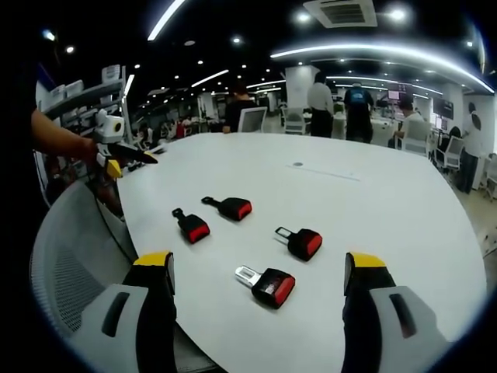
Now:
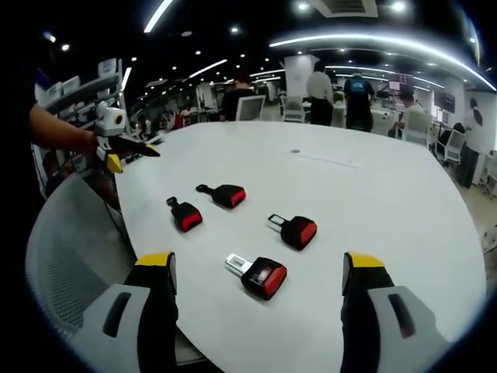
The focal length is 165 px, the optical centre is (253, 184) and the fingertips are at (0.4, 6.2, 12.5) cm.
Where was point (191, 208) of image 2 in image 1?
[198, 220]
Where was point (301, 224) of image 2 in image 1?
[307, 237]
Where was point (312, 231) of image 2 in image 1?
[318, 243]
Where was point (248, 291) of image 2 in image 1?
[258, 301]
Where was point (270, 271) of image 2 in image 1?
[280, 281]
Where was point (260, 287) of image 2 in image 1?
[270, 297]
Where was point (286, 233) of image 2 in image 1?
[293, 245]
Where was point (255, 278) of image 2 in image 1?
[266, 288]
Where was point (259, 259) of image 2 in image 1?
[269, 270]
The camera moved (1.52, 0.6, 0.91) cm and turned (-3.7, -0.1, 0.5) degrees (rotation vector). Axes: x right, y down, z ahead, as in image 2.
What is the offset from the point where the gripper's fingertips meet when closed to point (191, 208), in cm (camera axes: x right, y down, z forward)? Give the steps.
Match in image 1: (198, 220)
Lens distortion: small
Corrected for the turn = (198, 220) rotated by (3.7, 0.1, -0.5) degrees = (199, 209)
Shift in x = 199 - 191 = 8 px, too small to triangulate
Depth by eye ≈ 32.1 cm
Right of the camera ≈ -12.9 cm
Down from the camera ≈ 5.0 cm
Offset = (right, down, depth) - fingertips = (-12.9, 5.0, 32.1) - (0.4, 6.2, 12.5) = (-13.3, -1.2, 19.6) cm
Between the fingers? no
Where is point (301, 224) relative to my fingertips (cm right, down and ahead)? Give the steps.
Match in image 1: (307, 237)
Lens distortion: small
Corrected for the turn = (307, 237) rotated by (3.7, 0.1, -0.5) degrees = (307, 225)
Shift in x = 307 - 301 = 6 px, too small to triangulate
Depth by eye ≈ 25.3 cm
Right of the camera ≈ 7.7 cm
Down from the camera ≈ 6.6 cm
Offset = (right, down, depth) - fingertips = (7.7, 6.6, 25.3) - (0.4, 6.2, 12.5) = (7.3, 0.4, 12.8) cm
Between the fingers? no
